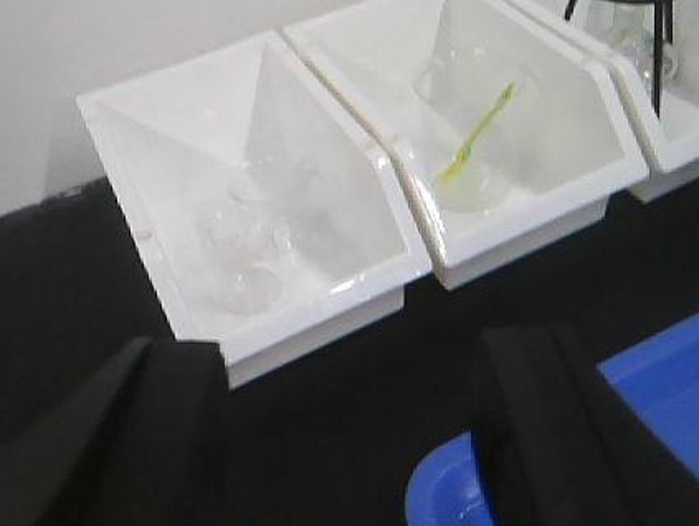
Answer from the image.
**Question:** Depth reading at the spot at (369, 52)?
A: 120 centimetres
B: 64 centimetres
**Answer:** B

**Question:** Straight-line distance, the spot at (369, 52) to the spot at (288, 68)?
A: 6 centimetres
B: 9 centimetres
**Answer:** B

**Question:** How far from the camera would you say the spot at (195, 414) is?
A: 10 centimetres
B: 21 centimetres
**Answer:** A

**Question:** Let me know the depth of the spot at (288, 68).
A: 57 centimetres
B: 35 centimetres
**Answer:** A

**Question:** Which is farther away in this picture, the spot at (311, 502) or the spot at (185, 105)?
A: the spot at (185, 105)
B: the spot at (311, 502)
**Answer:** A

